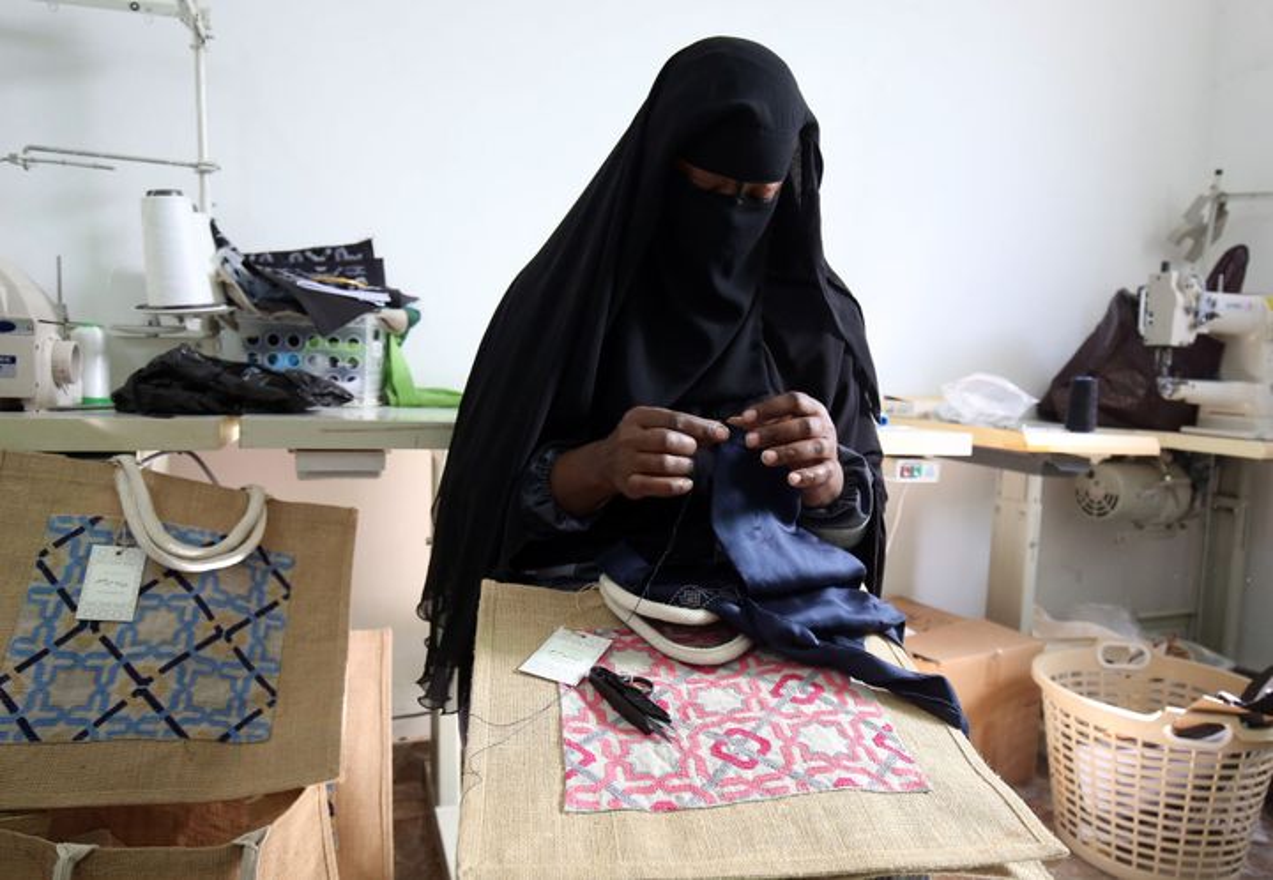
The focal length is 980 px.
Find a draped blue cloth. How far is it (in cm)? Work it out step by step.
Position in the image: (784, 584)
Endpoints: (695, 481), (968, 728)
Span in pixels = √((968 − 695)² + (728 − 481)²) = 368 px
Physical span ≈ 45.3 cm
Distance = focal length × physical span ÷ span in pixels = 980 × 45.3 ÷ 368 = 120.6 cm
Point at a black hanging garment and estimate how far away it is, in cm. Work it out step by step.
Position in the image: (653, 324)
Endpoints: (425, 700), (807, 106)
Span in pixels = √((807 − 425)² + (700 − 106)²) = 706 px
Physical span ≈ 103.7 cm
Distance = focal length × physical span ÷ span in pixels = 980 × 103.7 ÷ 706 = 143.9 cm
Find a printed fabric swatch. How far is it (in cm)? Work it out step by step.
Position in the image: (727, 735)
Endpoints: (564, 735), (897, 735)
Span in pixels = 897 − 564 = 333 px
Physical span ≈ 34.0 cm
Distance = focal length × physical span ÷ span in pixels = 980 × 34.0 ÷ 333 = 100.1 cm
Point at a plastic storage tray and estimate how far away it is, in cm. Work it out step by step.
Position in the image: (322, 352)
Endpoints: (239, 331), (382, 368)
Span in pixels = √((382 − 239)² + (368 − 331)²) = 148 px
Physical span ≈ 28.5 cm
Distance = focal length × physical span ÷ span in pixels = 980 × 28.5 ÷ 148 = 188.7 cm
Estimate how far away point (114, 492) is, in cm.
137.3
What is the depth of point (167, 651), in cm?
135.2
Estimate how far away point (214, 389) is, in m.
1.60
